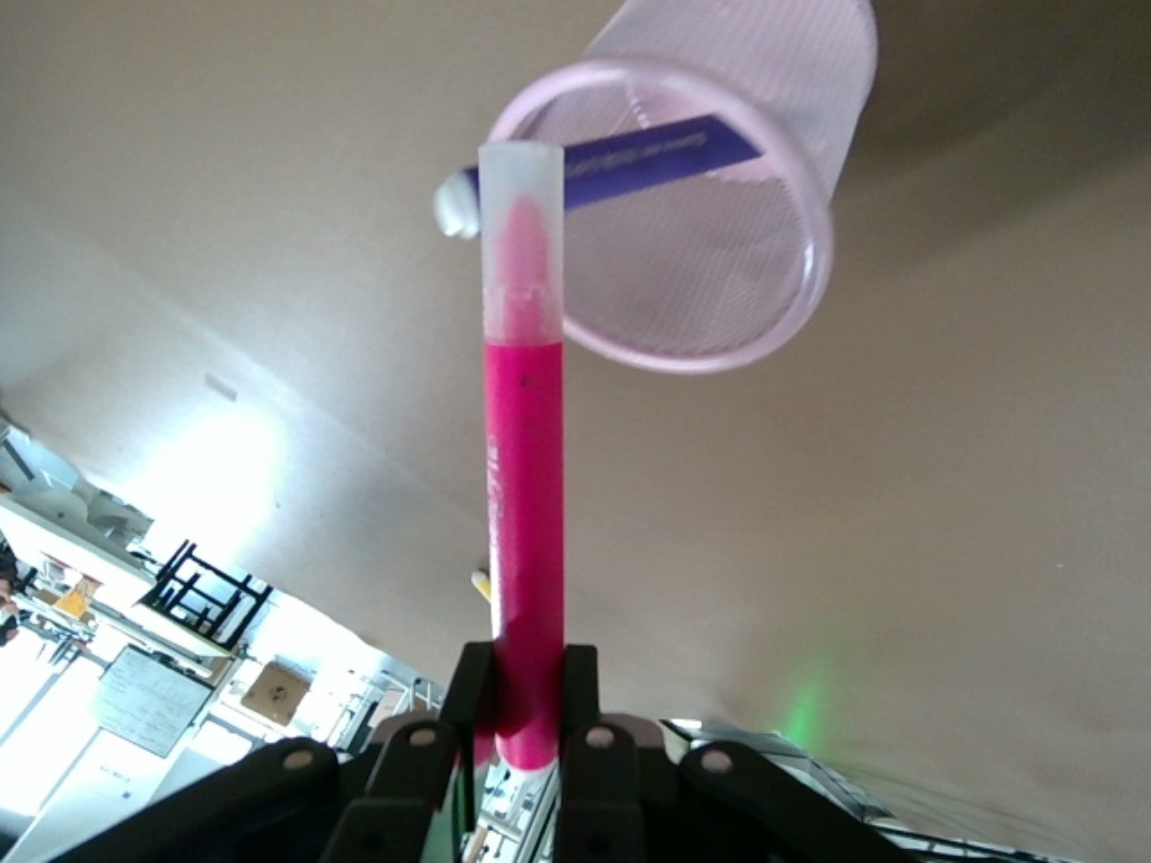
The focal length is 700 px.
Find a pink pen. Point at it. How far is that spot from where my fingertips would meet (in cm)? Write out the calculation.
Where the fingertips would meet: at (534, 687), depth ≈ 16.4 cm
Pink pen: at (522, 171), depth ≈ 11.6 cm
Forward = object depth - fingertip depth = 11.6 - 16.4 = -4.8 cm
Right of the fingertips ≈ 0.1 cm
Down from the fingertips ≈ -10.4 cm
Total distance = √(forward² + right² + down²) = √((-4.8)² + 0.1² + (-10.4)²) = 11.5 cm
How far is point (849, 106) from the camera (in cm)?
18.4
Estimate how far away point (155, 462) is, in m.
0.85
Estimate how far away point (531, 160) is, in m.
0.12
